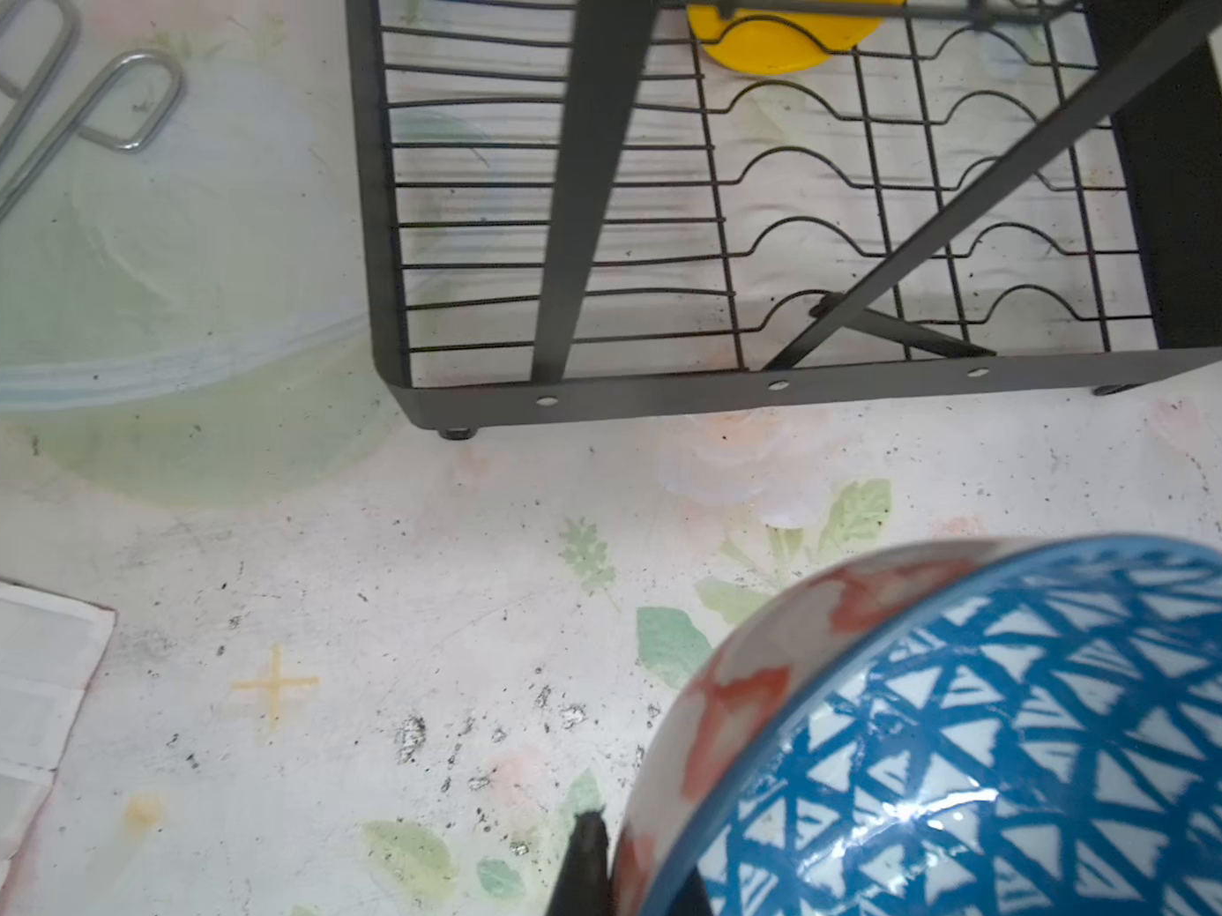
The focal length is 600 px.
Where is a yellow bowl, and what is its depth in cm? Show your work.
Pixel: (764, 49)
Edge pixels: (696, 38), (850, 49)
Size in the image = sqrt((850 - 696)^2 + (49 - 38)^2) = 154 px
Actual size ≈ 8.3 cm
Depth = focal length * actual size / size in the image = 600 * 8.3 / 154 = 32.3 cm
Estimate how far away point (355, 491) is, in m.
0.264
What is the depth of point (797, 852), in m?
0.125
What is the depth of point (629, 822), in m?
0.079
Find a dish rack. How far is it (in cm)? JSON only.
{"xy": [681, 240], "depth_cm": 30.7}
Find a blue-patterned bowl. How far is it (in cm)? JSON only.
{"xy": [1011, 831], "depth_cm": 13.2}
